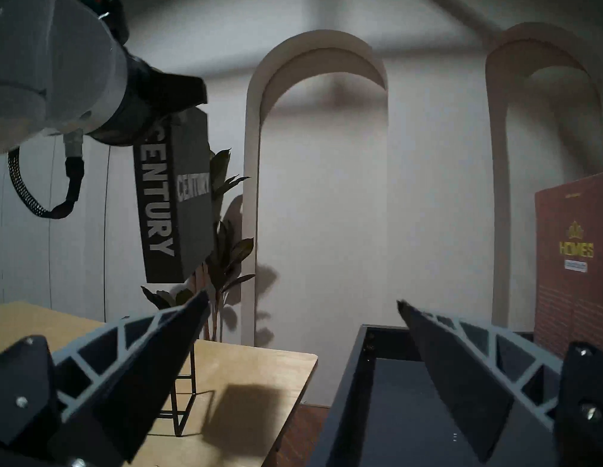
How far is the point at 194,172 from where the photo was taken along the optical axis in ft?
1.211

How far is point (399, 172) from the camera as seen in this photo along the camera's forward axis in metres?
1.417

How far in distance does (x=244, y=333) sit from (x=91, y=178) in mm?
1617

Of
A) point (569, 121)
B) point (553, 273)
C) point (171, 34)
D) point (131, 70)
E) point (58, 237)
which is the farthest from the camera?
point (58, 237)

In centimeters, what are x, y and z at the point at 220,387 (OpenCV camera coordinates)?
(-14.8, 28.2, 51.4)

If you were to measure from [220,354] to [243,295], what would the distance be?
1021mm

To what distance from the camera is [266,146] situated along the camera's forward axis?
180.9 cm

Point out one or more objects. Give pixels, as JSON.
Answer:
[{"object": "wire rack", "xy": [183, 406]}]

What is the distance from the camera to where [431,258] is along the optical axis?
1.373 metres

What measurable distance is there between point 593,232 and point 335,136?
5.173 ft

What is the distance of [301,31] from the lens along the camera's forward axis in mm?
1560

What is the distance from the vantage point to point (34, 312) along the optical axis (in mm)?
850

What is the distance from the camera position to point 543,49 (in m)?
1.372

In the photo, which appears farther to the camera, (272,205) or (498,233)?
(272,205)

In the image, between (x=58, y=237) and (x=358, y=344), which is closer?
(x=358, y=344)

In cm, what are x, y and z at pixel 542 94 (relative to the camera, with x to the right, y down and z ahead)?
(136.8, -78.6, 138.9)

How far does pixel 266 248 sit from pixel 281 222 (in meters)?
0.190

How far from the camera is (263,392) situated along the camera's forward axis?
502 millimetres
